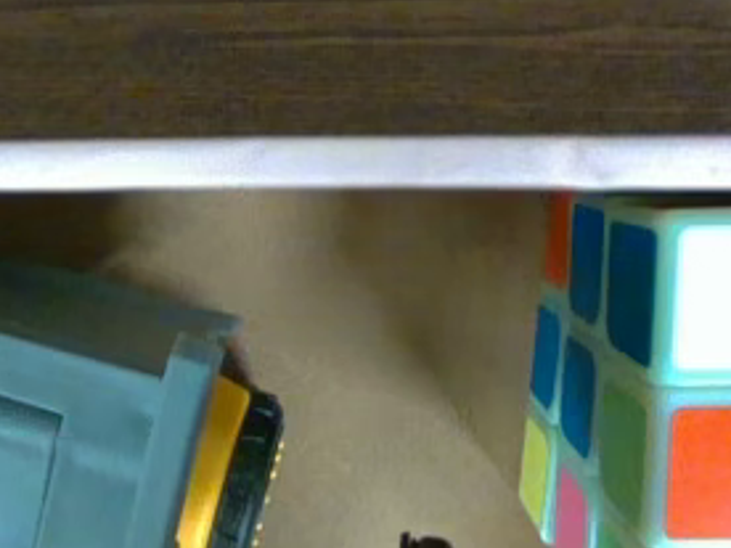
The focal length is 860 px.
### Could you work out the distance between the surface at (x=221, y=136) and the surface at (x=705, y=438), in cm?
9.0 centimeters

### Find the depth of the surface at (x=221, y=136). Measure in cm.
14.8 centimeters

### i need the depth for the surface at (x=565, y=324)
Measure in cm.
13.3 centimeters

### I'd like the distance from the camera to the surface at (x=705, y=438). Measure in cm.
9.9 centimeters

### I'd like to know the distance between the surface at (x=721, y=430) and the surface at (x=565, y=324). Measure in cm.
3.7 centimeters

### How far off is the surface at (x=38, y=517) from whoever took this picture, in cm?
8.9 centimeters

